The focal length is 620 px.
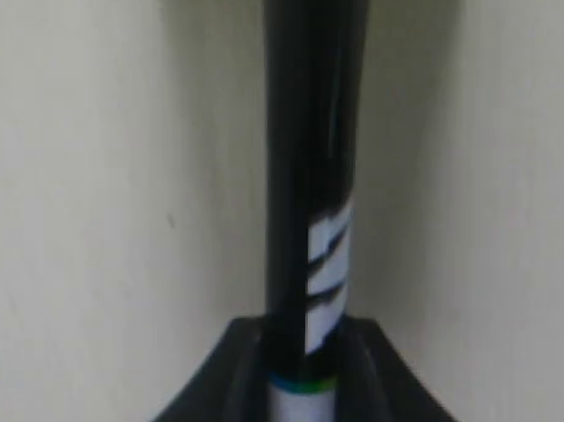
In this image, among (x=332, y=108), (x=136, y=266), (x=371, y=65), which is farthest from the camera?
(x=136, y=266)

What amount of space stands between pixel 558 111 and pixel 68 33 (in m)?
0.102

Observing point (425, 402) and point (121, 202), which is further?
point (121, 202)

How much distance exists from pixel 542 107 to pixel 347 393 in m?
0.068

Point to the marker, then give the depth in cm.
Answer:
(308, 178), 8.9 cm

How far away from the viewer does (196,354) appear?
15.4cm

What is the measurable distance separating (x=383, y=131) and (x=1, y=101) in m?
0.084

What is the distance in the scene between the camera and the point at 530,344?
0.139 meters

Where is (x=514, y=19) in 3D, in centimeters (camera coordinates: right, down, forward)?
(4.5, -3.7, 11.7)

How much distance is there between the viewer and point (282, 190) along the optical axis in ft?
0.302

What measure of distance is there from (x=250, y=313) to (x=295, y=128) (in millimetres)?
71

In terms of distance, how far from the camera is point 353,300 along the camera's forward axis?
0.142m

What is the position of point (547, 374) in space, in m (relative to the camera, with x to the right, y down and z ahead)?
(0.061, 0.037, 0.141)

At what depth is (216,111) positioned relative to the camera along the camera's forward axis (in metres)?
0.132

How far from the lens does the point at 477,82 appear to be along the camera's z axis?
0.122 metres

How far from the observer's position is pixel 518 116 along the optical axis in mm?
123

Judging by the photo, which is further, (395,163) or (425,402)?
(395,163)

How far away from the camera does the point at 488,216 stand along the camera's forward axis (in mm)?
131
